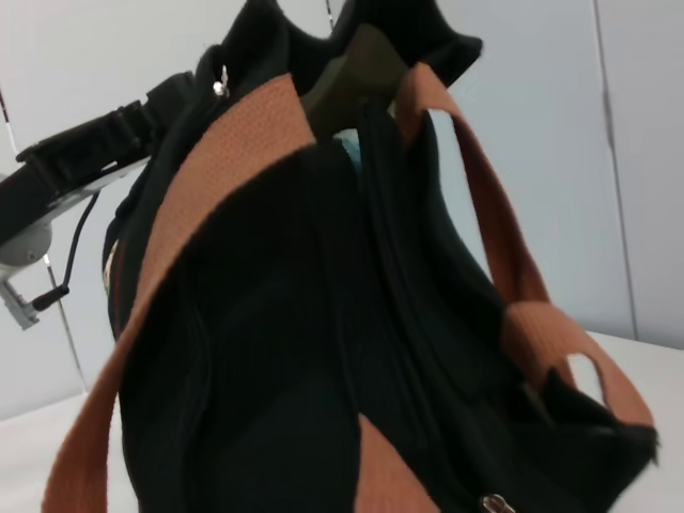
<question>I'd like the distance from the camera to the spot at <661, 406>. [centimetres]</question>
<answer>46.7 centimeters</answer>
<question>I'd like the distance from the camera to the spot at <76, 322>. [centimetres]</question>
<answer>72.4 centimeters</answer>
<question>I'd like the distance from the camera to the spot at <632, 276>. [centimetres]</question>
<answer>57.2 centimeters</answer>
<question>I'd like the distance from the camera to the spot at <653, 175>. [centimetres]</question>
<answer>51.5 centimeters</answer>
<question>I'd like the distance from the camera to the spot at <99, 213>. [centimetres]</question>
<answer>72.2 centimeters</answer>
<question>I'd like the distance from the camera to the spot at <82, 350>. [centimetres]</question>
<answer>73.0 centimeters</answer>
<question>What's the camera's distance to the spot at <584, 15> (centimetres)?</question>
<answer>51.4 centimeters</answer>
